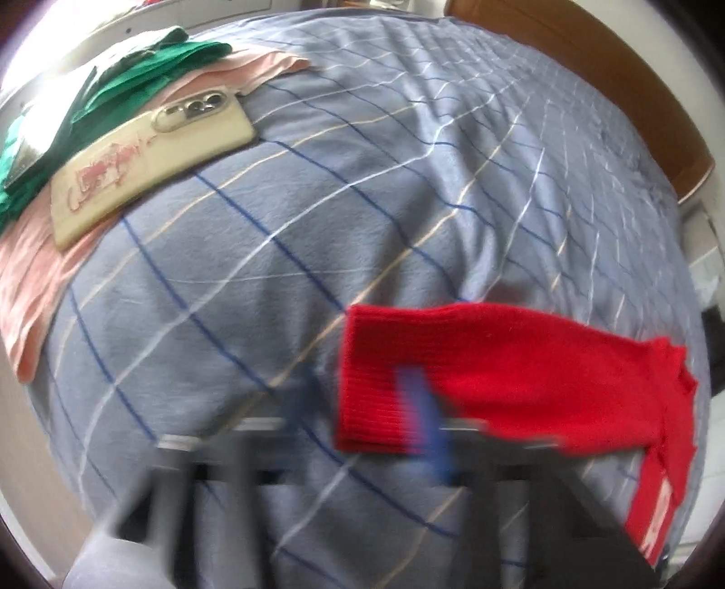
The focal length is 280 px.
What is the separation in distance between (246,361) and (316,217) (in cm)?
7.7

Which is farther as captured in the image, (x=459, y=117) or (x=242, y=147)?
(x=459, y=117)

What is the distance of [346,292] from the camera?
0.126 meters

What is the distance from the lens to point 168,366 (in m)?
0.095

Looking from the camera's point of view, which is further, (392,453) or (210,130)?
(210,130)

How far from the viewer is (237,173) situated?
0.446 ft

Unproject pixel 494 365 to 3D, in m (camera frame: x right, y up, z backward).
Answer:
(0.069, -0.034, -0.128)

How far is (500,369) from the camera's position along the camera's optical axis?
12.8 centimetres

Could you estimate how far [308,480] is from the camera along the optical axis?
0.305 ft

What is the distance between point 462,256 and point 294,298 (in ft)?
0.314

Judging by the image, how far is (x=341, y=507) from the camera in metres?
0.093

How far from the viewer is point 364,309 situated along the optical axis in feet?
0.397

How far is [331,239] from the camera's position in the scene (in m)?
0.133

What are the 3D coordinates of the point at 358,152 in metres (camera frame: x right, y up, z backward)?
(-0.001, 0.094, -0.161)

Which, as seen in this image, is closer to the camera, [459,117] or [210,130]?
[210,130]

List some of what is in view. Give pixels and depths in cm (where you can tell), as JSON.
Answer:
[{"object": "small red knit sweater", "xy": [499, 363], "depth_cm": 12.9}, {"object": "blue checked bed cover", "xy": [340, 204], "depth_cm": 14.2}, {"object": "cream case", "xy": [150, 159], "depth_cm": 12.1}, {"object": "green garment", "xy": [136, 77]}, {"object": "folded pink garment", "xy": [41, 272]}]

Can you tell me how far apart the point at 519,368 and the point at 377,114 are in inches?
8.07

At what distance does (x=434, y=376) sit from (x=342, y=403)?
0.143 feet
